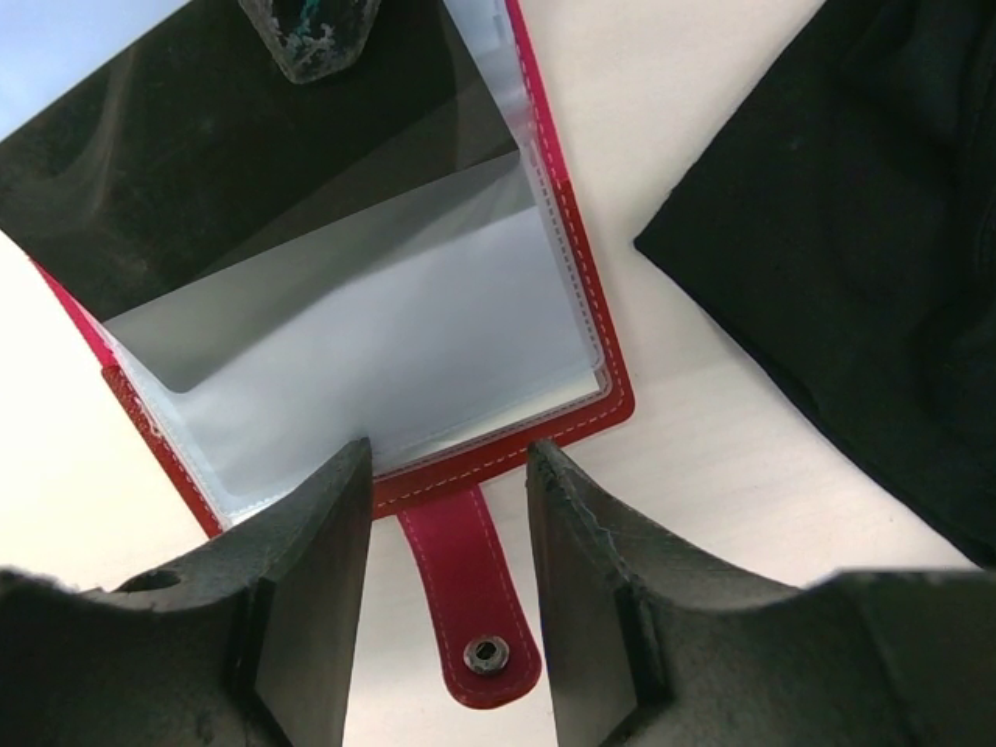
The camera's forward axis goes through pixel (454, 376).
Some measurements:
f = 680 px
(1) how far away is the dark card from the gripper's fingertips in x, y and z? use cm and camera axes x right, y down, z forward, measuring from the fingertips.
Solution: (-4.3, -5.4, -3.4)
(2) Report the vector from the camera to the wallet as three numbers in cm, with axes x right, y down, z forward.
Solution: (-2.8, -2.5, 12.6)
